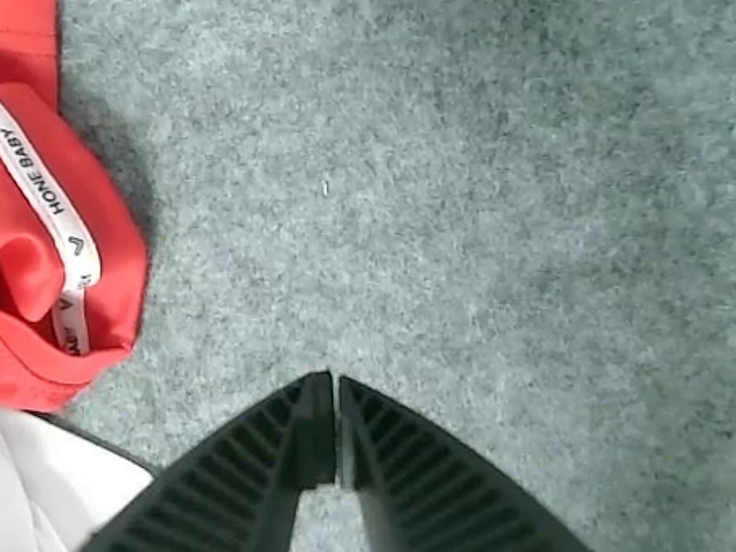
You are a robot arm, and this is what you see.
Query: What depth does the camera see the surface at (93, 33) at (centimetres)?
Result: 21.9 centimetres.
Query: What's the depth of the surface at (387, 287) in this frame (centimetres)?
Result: 23.3 centimetres.
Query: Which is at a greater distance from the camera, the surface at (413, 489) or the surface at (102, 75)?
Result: The surface at (102, 75).
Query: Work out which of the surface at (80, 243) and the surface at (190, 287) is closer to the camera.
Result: The surface at (80, 243).
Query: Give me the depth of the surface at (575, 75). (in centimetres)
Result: 21.5 centimetres.
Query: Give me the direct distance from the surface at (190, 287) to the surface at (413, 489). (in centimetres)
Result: 15.3 centimetres.
